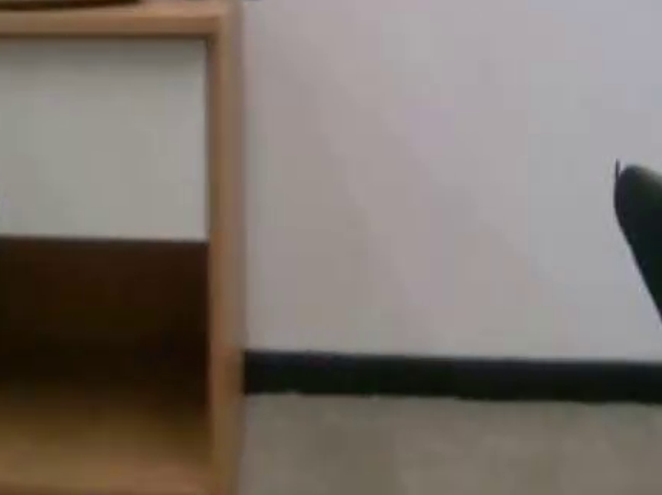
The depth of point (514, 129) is 105 cm.
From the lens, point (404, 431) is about 105 cm away.
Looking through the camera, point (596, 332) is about 112 cm away.
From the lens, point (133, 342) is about 106 cm away.
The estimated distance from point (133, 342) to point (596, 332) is 66 cm.
